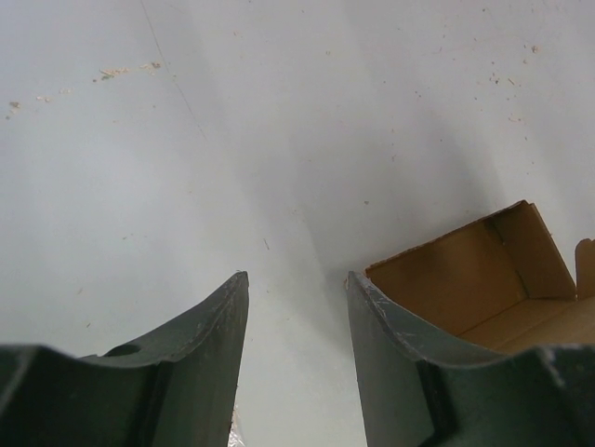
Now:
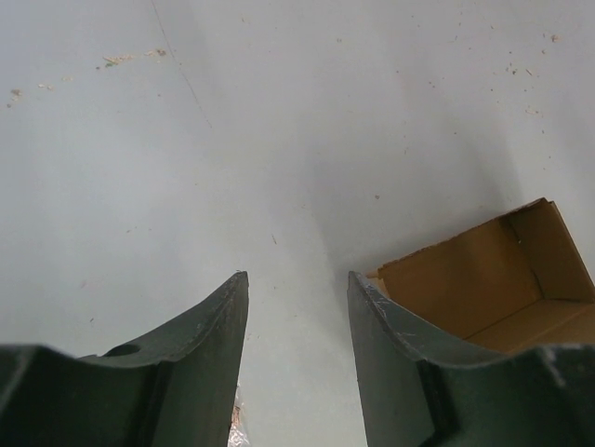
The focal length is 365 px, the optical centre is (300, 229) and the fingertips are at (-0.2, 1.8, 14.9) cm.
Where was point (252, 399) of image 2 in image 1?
[246, 401]
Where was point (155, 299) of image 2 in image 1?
[151, 303]
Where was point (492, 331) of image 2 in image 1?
[478, 330]
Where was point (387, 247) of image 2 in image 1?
[375, 249]
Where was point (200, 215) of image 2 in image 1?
[193, 221]
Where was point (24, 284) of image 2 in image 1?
[22, 289]
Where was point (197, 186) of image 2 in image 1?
[191, 193]
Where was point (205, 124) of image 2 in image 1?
[199, 133]
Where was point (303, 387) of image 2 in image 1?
[297, 389]
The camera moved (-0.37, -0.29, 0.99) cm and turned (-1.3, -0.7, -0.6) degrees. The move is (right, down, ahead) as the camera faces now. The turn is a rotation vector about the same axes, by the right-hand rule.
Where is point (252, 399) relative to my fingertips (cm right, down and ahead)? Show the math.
Same point in image 1: (246, 401)
Lens distortion: small
With the camera's turn undone = (246, 401) rotated by (1.3, 0.7, 0.6) degrees = (249, 390)
Parallax in y = 390 − 399 = -9 px, too small to triangulate
Depth ≈ 28.4 cm
Right of the camera = (x − centre x) × depth ÷ focal length = (252 − 300) × 28.4 ÷ 365 = -3.7 cm
Down from the camera = (y − centre y) × depth ÷ focal length = (399 − 229) × 28.4 ÷ 365 = 13.2 cm
From the fingertips = (right, down, depth) − fingertips = (-3.7, 13.2, 28.4) − (-0.2, 1.8, 14.9) = (-3.5, 11.4, 13.5) cm
Between the fingers? no
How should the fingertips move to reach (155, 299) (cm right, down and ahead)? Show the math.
Same point in image 1: (151, 303)
Lens distortion: small
With the camera's turn undone = (151, 303) rotated by (1.3, 0.7, 0.6) degrees = (156, 293)
Parallax in y = 293 − 299 = -6 px, too small to triangulate
Depth ≈ 28.2 cm
Right of the camera = (x − centre x) × depth ÷ focal length = (155 − 300) × 28.2 ÷ 365 = -11.2 cm
Down from the camera = (y − centre y) × depth ÷ focal length = (299 − 229) × 28.2 ÷ 365 = 5.4 cm
From the fingertips = (right, down, depth) − fingertips = (-11.2, 5.4, 28.2) − (-0.2, 1.8, 14.9) = (-11.0, 3.6, 13.3) cm
Between the fingers? no
